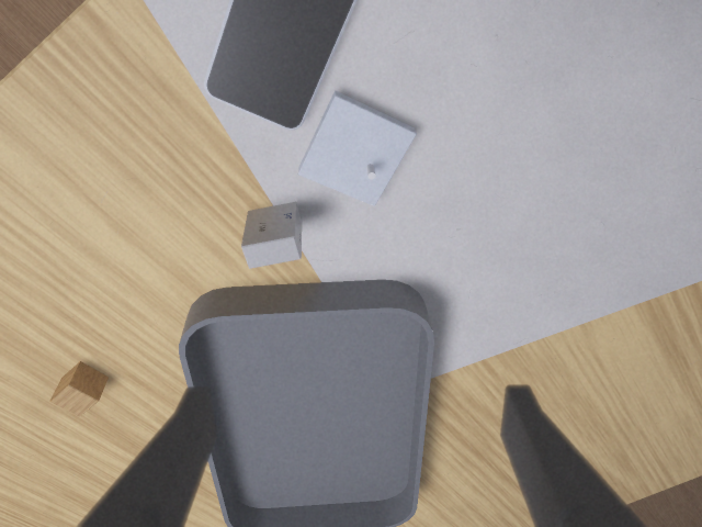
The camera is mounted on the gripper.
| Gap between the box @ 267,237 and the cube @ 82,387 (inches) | 8.6 |
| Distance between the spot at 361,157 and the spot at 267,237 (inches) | 3.5 |
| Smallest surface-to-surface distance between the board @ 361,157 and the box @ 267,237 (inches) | 1.0 |
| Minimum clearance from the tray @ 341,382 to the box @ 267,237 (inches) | 2.1 |
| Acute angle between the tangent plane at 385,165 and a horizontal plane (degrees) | 0 |
